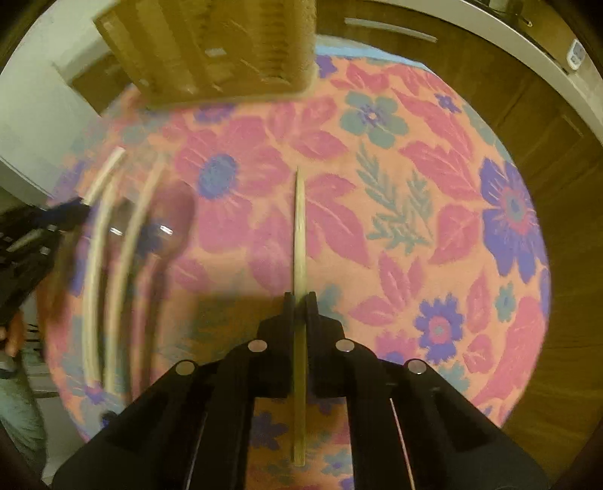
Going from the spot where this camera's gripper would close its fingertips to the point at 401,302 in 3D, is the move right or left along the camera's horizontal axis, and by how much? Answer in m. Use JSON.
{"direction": "right", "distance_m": 0.060}

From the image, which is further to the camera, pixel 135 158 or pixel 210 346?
pixel 135 158

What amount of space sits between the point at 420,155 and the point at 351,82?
10.1 cm

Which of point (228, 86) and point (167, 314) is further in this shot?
point (228, 86)

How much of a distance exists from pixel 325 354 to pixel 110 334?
0.550ft

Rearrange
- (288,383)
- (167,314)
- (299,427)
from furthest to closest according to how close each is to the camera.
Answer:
(167,314), (299,427), (288,383)

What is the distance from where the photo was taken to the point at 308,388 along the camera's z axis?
4.63 inches

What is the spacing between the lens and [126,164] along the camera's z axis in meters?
0.17

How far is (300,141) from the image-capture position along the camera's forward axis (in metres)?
0.16

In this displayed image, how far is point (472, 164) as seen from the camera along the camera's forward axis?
152 mm

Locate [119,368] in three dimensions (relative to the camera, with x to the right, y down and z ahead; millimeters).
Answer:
(-145, 98, 122)

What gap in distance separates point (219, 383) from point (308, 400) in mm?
80

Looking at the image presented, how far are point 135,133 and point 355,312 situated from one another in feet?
0.89

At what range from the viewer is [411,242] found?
0.14 meters

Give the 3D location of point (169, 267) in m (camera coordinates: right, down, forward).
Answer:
(-0.091, 0.015, 0.141)

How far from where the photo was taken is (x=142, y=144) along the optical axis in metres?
0.17

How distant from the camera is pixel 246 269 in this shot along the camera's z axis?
0.14m

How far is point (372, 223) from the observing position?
0.14 meters

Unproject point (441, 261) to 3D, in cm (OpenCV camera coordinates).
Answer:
(9.4, 1.0, 13.4)

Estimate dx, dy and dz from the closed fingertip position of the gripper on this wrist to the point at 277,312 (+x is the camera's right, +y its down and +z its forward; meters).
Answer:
(-0.014, 0.003, 0.002)

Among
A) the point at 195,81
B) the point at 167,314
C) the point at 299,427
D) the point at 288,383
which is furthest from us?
the point at 195,81

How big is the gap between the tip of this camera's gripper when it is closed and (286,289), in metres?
0.01

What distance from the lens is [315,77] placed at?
178mm

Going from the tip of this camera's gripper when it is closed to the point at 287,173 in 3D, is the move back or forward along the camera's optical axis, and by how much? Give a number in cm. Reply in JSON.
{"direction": "forward", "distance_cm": 2.5}

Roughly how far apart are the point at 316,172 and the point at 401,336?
0.12 meters

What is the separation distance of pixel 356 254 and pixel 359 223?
0.79 inches

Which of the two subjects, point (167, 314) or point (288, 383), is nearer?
point (288, 383)
